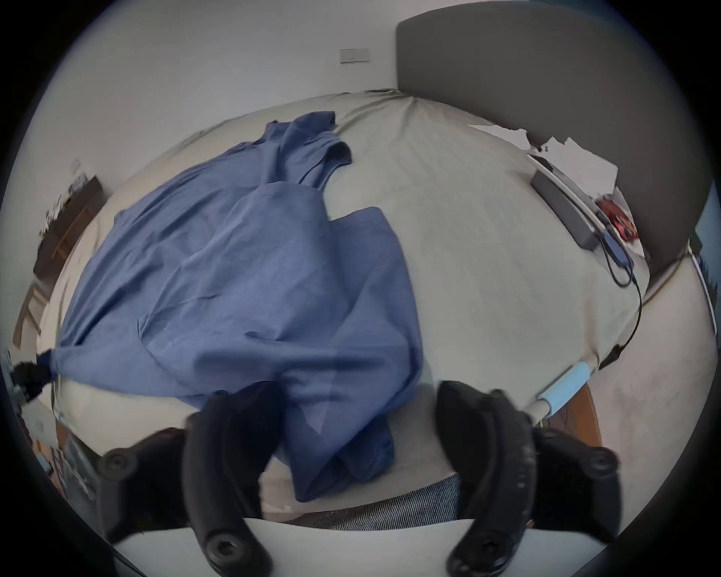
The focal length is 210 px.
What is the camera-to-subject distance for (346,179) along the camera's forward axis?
0.23 metres

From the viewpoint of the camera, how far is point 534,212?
195mm

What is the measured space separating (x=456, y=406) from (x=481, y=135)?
547mm

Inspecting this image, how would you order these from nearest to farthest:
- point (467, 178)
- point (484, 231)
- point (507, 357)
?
point (507, 357) → point (484, 231) → point (467, 178)

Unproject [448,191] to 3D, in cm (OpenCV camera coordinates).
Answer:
(9.9, -11.0, 21.1)

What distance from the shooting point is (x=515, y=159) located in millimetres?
290

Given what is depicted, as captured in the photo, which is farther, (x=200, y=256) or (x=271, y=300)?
(x=200, y=256)

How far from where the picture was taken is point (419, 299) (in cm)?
14.0

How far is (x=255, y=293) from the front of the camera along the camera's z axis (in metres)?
0.14

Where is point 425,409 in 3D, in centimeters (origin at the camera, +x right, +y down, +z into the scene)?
(3.7, 6.9, 10.7)

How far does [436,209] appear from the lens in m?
0.19

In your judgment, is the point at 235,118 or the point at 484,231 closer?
the point at 484,231

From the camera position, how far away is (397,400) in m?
0.10

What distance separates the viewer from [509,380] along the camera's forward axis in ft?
0.34

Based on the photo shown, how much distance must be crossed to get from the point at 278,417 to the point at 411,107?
0.81 meters

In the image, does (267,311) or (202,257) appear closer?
(267,311)

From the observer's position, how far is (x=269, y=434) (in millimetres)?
78

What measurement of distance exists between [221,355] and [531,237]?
0.28 m

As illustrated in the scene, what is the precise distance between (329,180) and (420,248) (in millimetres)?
148

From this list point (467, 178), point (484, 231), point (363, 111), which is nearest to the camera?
point (484, 231)

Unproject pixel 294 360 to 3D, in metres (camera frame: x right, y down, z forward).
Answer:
(-0.034, 0.037, 0.104)

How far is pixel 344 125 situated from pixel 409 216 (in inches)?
14.04

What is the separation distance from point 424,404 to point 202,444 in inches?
4.34
